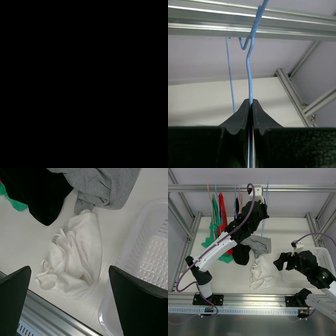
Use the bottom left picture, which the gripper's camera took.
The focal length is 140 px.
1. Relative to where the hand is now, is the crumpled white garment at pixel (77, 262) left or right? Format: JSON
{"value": "right"}
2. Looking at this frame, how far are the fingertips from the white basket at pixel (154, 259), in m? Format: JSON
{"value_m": 0.26}
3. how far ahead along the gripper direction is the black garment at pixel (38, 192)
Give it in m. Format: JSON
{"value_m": 0.30}
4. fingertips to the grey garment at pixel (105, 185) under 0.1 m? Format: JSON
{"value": false}
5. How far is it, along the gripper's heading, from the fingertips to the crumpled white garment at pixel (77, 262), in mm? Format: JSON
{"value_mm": 140}
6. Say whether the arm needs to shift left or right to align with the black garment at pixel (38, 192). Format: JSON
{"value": "left"}
